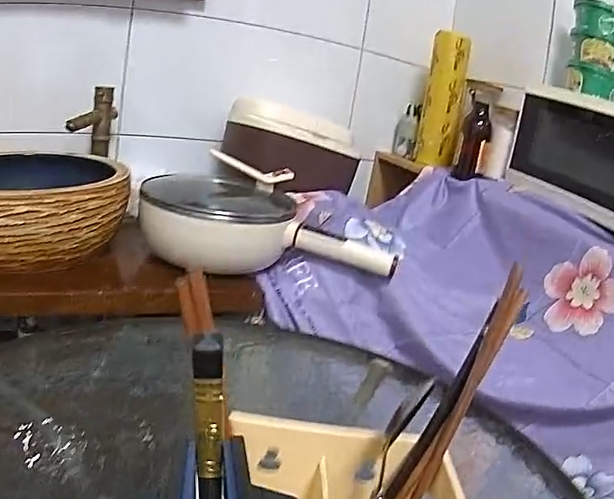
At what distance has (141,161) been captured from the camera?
117.1cm

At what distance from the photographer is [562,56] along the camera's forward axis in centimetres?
113.4

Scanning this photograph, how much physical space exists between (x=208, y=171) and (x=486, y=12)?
906mm

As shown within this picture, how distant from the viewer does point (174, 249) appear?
2.770 feet

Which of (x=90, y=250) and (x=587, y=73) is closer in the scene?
(x=90, y=250)

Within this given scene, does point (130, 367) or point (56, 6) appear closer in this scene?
point (130, 367)

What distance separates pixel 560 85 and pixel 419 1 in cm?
46.7

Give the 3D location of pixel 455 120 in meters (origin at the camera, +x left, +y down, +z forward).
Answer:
(-0.391, -0.337, 1.281)

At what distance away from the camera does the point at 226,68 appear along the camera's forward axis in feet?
3.899

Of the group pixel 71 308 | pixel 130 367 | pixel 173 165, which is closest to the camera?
pixel 130 367

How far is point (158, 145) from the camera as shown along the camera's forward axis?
1177 mm

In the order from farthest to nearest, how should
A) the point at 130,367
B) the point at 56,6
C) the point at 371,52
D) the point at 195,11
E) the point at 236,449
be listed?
the point at 371,52 > the point at 195,11 > the point at 56,6 > the point at 130,367 > the point at 236,449

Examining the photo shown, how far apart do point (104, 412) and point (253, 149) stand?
2.256ft

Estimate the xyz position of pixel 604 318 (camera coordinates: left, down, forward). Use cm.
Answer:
(-52.3, 9.8, 78.6)

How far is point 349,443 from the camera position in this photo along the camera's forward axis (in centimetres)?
29.1

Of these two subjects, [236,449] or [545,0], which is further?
[545,0]

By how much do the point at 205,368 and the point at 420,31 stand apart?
1482 millimetres

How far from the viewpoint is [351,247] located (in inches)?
34.82

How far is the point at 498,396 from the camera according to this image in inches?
30.30

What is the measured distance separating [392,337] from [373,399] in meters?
0.273

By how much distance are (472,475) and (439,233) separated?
2.223ft

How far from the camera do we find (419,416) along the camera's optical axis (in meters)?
0.600

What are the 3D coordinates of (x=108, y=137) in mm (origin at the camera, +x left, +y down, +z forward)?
(416, -249, 1035)
